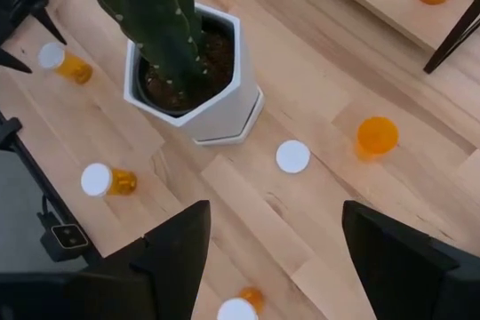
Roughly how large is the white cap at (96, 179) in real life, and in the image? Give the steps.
Actual size ≈ 4.5 cm
Edges: (96, 164), (96, 196)
Apparent size = 196 − 164 = 32 px
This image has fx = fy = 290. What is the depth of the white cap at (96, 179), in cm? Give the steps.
Depth = focal length × actual size ÷ apparent size = 290 × 4.5 ÷ 32 = 40.8 cm
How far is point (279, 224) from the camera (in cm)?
38.6
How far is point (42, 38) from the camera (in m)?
0.539
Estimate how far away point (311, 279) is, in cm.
36.6
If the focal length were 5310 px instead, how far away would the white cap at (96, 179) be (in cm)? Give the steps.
Depth = focal length × actual size ÷ apparent size = 5310 × 4.5 ÷ 32 = 746.7 cm
